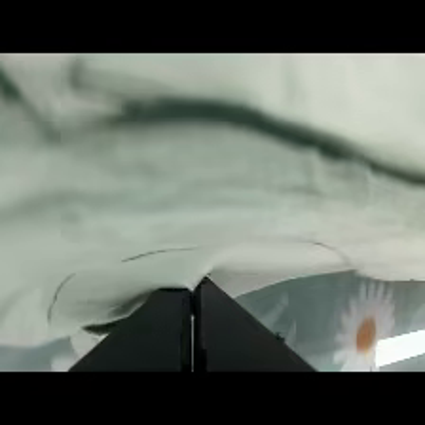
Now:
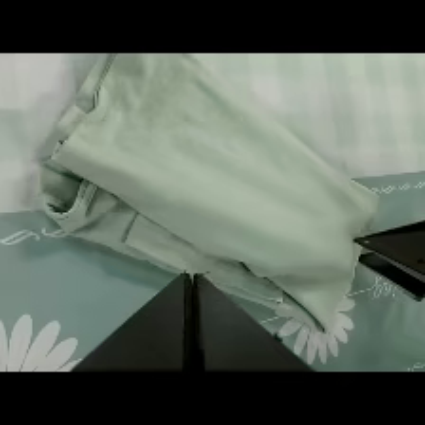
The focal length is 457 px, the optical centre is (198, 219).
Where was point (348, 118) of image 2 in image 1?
out of view
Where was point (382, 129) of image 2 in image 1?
out of view
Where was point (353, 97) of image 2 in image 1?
out of view
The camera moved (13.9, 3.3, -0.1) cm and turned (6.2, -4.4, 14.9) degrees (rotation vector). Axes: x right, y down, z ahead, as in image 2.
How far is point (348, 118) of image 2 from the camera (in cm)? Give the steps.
In image 1: out of view, so can't triangulate
Estimated depth ≈ 53.2 cm
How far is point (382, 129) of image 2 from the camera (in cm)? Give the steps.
In image 1: out of view, so can't triangulate
Estimated depth ≈ 56.5 cm
